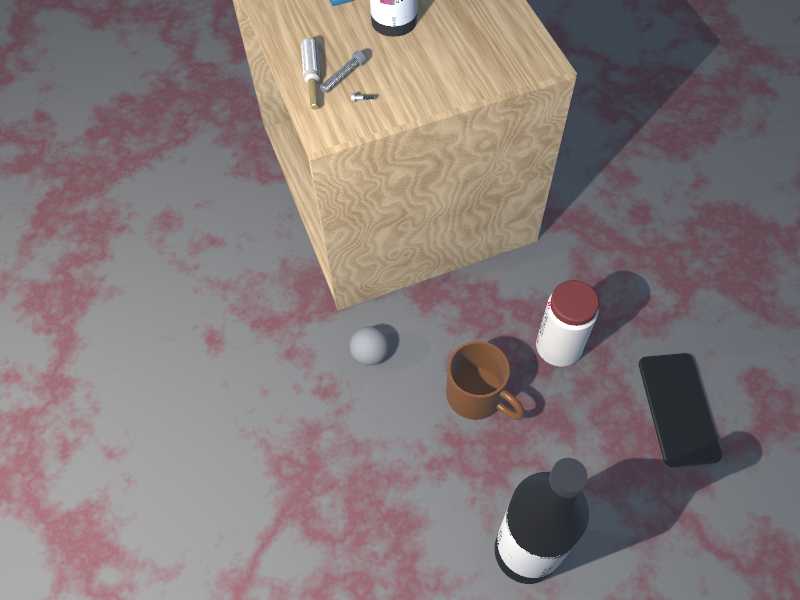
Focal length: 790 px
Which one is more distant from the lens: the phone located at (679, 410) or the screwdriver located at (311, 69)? phone
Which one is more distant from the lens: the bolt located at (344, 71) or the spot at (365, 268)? spot at (365, 268)
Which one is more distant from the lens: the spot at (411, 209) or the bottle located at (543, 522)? spot at (411, 209)
